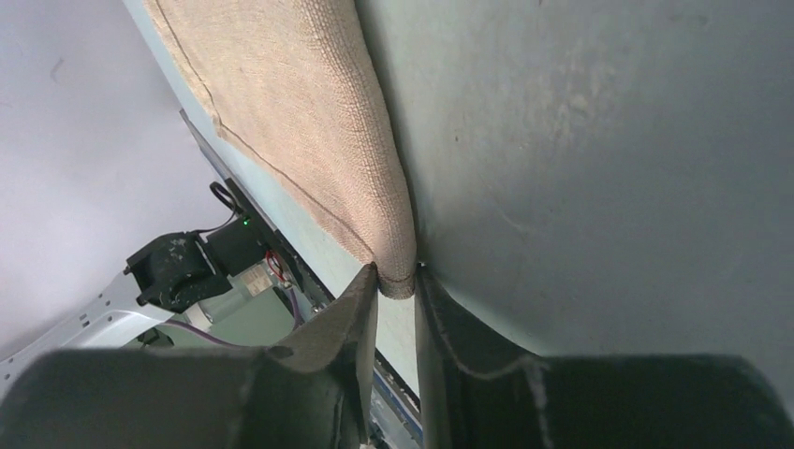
<question>How much space is there between your fingertips and the cloth at pixel (x=272, y=56)? (Unit: millimeters) Number only.</question>
<answer>90</answer>
